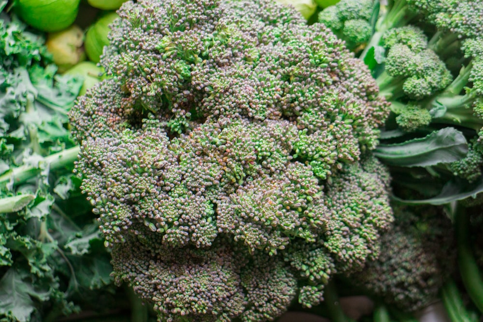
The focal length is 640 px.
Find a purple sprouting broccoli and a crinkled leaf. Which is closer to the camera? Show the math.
Purple sprouting broccoli: pixel (412, 259), depth: about 43.9 cm
Crinkled leaf: pixel (425, 149), depth: about 38.7 cm
Depths: 38.7 < 43.9
Answer: crinkled leaf
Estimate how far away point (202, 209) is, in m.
0.35
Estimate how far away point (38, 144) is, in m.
0.43
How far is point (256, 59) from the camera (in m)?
0.37
